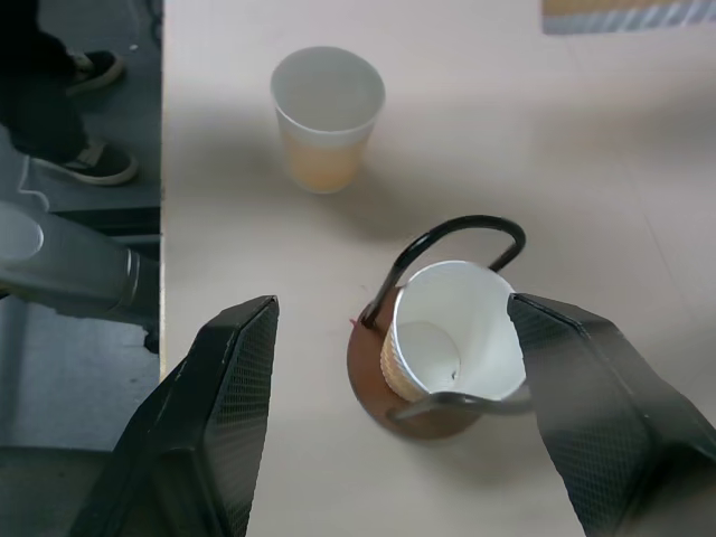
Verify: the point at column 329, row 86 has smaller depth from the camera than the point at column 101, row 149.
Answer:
Yes.
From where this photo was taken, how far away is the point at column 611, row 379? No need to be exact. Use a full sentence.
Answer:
In this image, the depth of the point at column 611, row 379 is roughly 7 cm.
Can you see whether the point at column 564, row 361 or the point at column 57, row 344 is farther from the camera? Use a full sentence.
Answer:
Looking at the point at column 564, row 361 and the point at column 57, row 344, the one further back is the point at column 57, row 344.
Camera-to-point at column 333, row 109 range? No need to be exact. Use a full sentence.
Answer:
The point at column 333, row 109 lies at roughly 33 cm from the camera.
